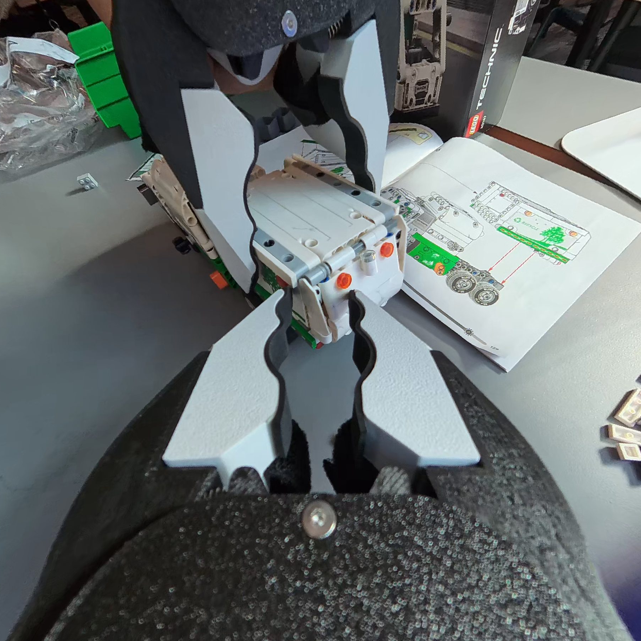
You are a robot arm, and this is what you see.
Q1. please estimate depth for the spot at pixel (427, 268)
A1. 229 mm, roughly.

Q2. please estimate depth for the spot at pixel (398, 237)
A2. 164 mm, roughly.

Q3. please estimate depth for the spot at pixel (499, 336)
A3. 195 mm, roughly.

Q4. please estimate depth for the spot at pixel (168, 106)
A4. 96 mm, roughly.

